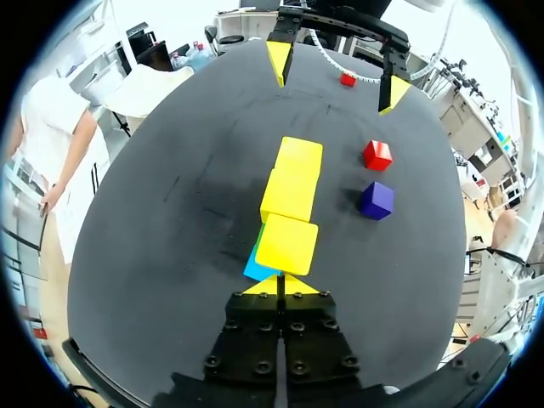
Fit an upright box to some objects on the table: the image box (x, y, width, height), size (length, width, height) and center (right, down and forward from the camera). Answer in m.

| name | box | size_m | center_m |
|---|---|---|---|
| purple cube | [359, 182, 35, 38] | [0.036, 0.035, 0.031] | [0.126, -0.002, 0.192] |

